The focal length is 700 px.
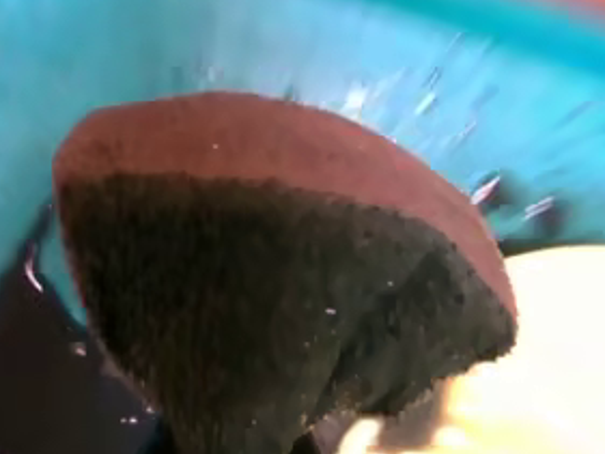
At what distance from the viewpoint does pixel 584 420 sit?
0.781 feet

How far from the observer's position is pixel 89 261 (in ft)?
0.241

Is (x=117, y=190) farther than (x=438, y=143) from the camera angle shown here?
No

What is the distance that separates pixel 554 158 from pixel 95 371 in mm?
156

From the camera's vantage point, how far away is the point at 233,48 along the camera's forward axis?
8.00 inches

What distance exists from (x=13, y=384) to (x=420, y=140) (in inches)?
5.64

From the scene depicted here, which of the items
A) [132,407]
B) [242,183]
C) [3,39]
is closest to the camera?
[242,183]

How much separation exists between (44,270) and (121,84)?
0.196 feet

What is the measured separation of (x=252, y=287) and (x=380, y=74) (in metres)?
0.154

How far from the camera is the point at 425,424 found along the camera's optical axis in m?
0.231

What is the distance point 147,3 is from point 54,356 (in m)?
0.109

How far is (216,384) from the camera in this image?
7.0 centimetres

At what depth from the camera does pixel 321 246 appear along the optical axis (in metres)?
0.072

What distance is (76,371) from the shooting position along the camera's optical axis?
20.8 cm

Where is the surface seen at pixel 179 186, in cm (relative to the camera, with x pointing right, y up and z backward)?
(-1.2, 0.4, -6.9)

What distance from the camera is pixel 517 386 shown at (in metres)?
0.232

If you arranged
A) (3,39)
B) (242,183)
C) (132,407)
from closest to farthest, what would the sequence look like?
(242,183) → (3,39) → (132,407)

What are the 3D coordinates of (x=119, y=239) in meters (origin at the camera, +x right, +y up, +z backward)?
(-0.019, -0.001, -0.070)

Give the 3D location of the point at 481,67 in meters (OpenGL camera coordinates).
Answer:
(0.054, 0.049, -0.217)

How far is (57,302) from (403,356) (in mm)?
148

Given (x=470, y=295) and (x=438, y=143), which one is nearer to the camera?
(x=470, y=295)

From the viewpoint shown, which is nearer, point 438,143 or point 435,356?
point 435,356

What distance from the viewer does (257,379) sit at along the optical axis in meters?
0.071
